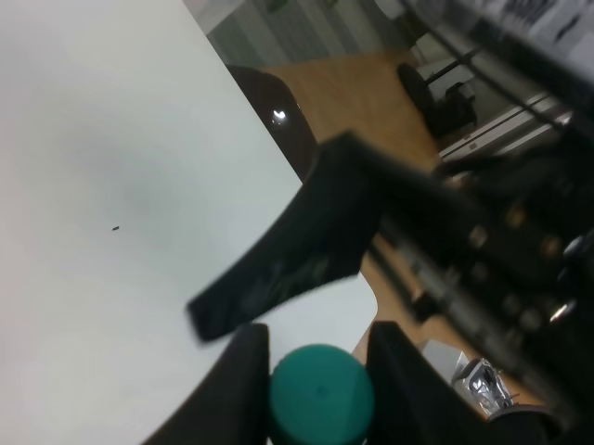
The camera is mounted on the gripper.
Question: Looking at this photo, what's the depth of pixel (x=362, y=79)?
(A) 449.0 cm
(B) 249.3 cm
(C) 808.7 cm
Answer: (B)

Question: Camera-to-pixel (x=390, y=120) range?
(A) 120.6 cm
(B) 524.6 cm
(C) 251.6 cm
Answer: (C)

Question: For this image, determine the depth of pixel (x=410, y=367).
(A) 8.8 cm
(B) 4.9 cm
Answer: (A)

